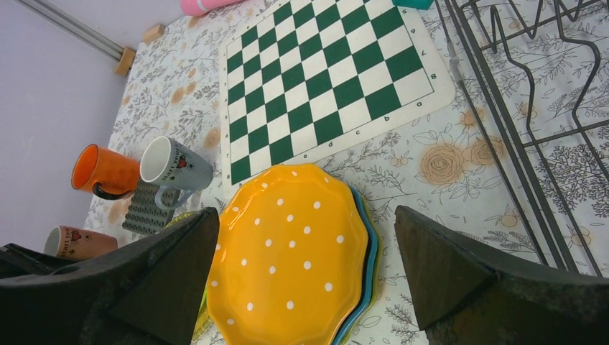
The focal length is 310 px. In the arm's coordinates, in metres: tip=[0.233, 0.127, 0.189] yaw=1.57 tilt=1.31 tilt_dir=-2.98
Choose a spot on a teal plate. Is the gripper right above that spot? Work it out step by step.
Teal plate: at (369, 245)
Spot straight below the gripper: (411, 257)
Error right in the picture ≈ -0.023 m
Error up in the picture ≈ 0.007 m
Picture right, in the arm's axes = (cos(yaw), sin(yaw)) = (cos(1.57), sin(1.57)) = (0.001, 1.000)
Picture up, in the arm's axes = (-sin(yaw), cos(yaw)) = (-1.000, 0.001)
Move = error right × picture right + error up × picture up = -0.023 × (0.001, 1.000) + 0.007 × (-1.000, 0.001) = (-0.007, -0.023) m
New position = tip + move = (0.233, 0.127) + (-0.007, -0.023) = (0.226, 0.104) m
Length of the move = √((-0.007)² + (-0.023)²) = 0.024 m
Lined up (within 0.02 m)? 0.024 ≥ 0.02, so no
